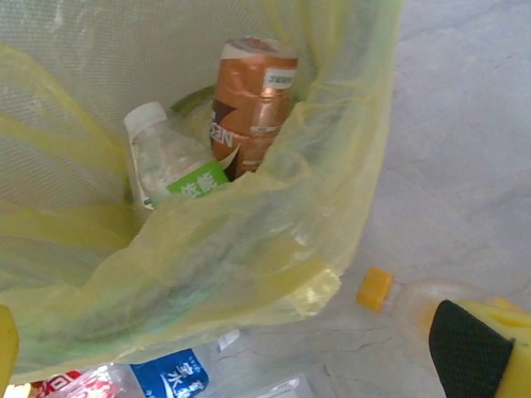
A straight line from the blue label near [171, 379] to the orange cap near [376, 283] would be 16.6 cm long.
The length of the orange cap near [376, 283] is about 2.9 cm.
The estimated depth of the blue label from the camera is 30.7 cm.
